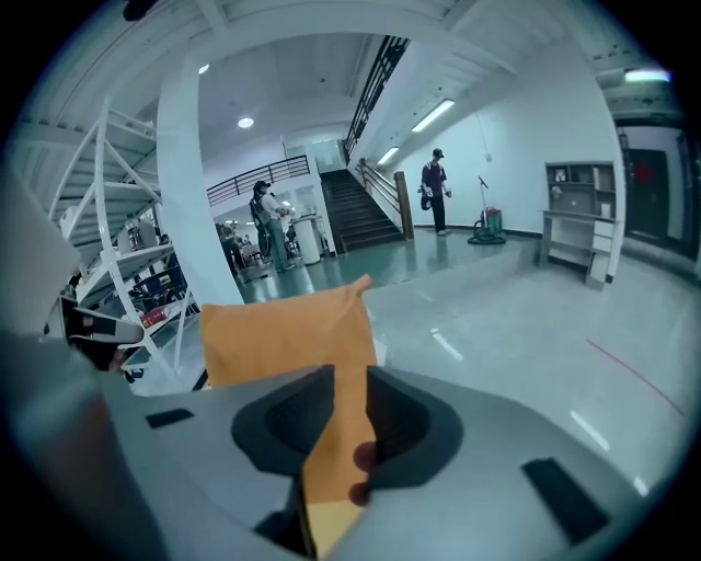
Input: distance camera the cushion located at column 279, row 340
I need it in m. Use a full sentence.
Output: The image puts the cushion located at column 279, row 340 at a depth of 0.24 m.
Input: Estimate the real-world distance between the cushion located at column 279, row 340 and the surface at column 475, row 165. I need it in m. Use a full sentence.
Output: The distance of the cushion located at column 279, row 340 from the surface at column 475, row 165 is about 3.66 m.
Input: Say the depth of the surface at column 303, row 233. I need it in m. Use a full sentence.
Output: The surface at column 303, row 233 appears at a camera distance of 2.49 m.
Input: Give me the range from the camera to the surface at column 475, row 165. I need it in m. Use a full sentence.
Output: The distance between the lens and the surface at column 475, row 165 is 2.12 m.
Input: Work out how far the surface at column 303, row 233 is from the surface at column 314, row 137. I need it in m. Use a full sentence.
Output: distance from the surface at column 303, row 233 to the surface at column 314, row 137 is roughly 5.31 m
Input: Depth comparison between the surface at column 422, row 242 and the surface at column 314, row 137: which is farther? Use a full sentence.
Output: Of the pair the surface at column 422, row 242 and the surface at column 314, row 137, the one farther out is the surface at column 314, row 137.
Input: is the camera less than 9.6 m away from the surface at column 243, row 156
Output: yes
